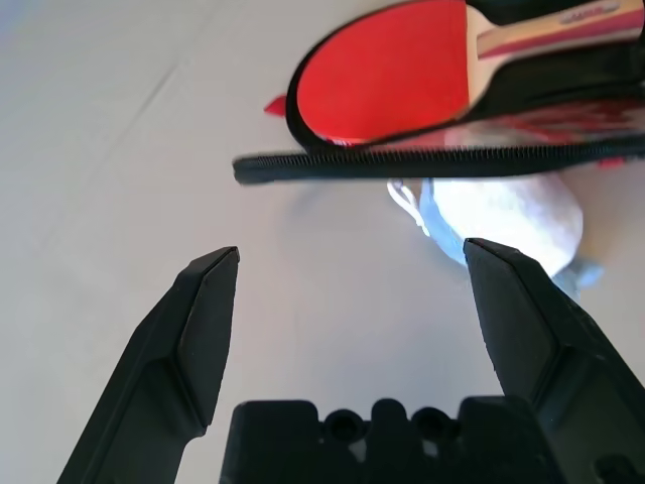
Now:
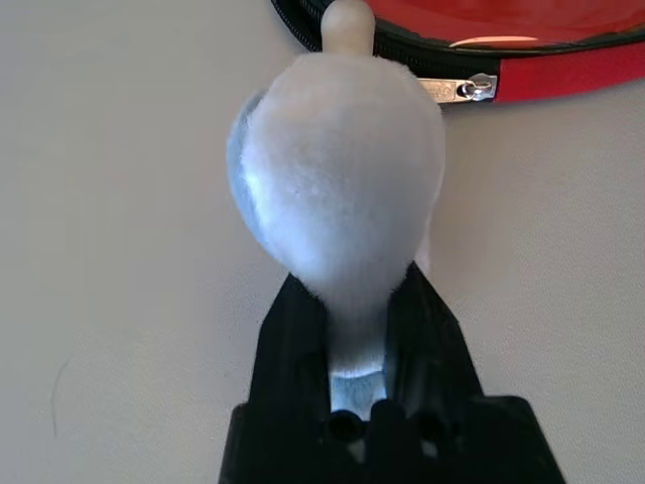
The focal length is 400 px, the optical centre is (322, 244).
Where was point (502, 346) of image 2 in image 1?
[583, 290]
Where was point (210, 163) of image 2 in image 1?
[385, 201]
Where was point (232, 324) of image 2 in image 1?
[405, 287]
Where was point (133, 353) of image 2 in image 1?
[343, 306]
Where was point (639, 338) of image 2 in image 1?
out of view
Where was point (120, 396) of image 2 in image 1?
[336, 331]
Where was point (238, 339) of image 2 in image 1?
[410, 295]
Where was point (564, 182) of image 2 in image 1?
[613, 196]
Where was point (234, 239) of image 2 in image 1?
[403, 240]
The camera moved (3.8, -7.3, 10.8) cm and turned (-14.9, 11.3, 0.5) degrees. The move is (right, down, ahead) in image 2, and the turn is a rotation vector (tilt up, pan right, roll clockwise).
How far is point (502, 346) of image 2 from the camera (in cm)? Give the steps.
Same point in image 1: (583, 290)
Lens distortion: small
With the camera's turn undone = (583, 290) rotated by (14.9, -11.3, -0.5) degrees = (483, 184)
Parallax in y = 184 - 346 = -162 px
Pixels from centre = 184 - 244 = -60 px
Depth = (focal length · move down - pixels from centre · move ahead) / parallax = (400 · (-7.3) - (-60) · 10.8) / (-162) = (-2920 - (-648)) / (-162) = -2272 / (-162) = 14.0 cm
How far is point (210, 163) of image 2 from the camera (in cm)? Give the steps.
Same point in image 1: (385, 201)
Lens distortion: small
With the camera's turn undone = (385, 201) rotated by (14.9, -11.3, -0.5) degrees = (306, 91)
Parallax in x = 306 - 210 = 96 px
Pixels from centre = 306 - 322 = -16 px
Depth = (focal length · move right - pixels from centre · move ahead) / parallax = (400 · 3.8 - (-16) · 10.8) / 96 = (1520 - (-172.8)) / 96 = 1692.8 / 96 = 17.6 cm
